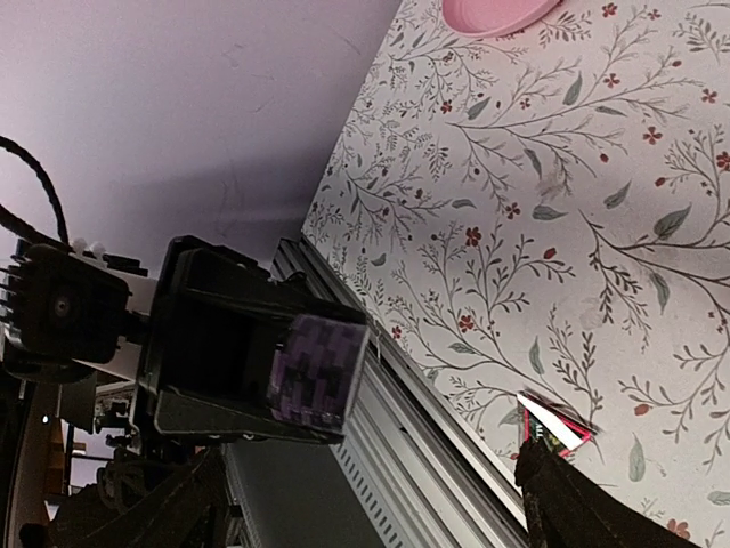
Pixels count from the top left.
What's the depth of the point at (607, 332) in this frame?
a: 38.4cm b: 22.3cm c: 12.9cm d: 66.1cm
b
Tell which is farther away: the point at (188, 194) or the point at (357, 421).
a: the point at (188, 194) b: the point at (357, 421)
a
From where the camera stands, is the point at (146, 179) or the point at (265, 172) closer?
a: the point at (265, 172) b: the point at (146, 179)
b
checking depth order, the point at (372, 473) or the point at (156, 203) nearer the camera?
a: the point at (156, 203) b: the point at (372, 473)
b
